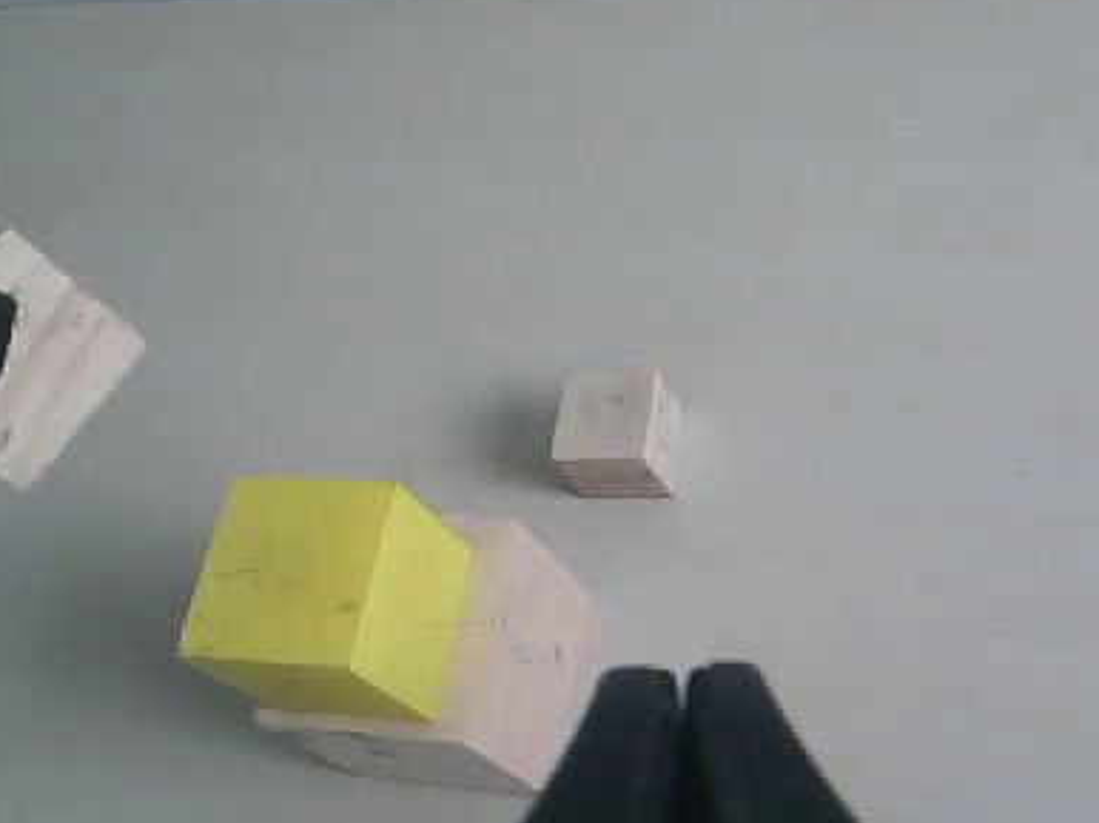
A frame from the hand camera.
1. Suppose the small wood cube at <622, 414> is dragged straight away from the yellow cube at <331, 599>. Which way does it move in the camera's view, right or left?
right
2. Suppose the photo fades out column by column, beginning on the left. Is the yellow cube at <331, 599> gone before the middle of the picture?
yes
